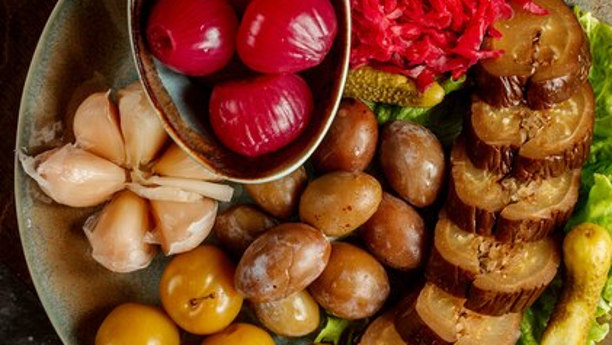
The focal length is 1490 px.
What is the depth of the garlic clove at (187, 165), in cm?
61.4
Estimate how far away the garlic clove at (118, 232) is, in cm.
61.3
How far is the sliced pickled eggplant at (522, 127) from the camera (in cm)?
60.4
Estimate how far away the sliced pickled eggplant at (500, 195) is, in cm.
60.7
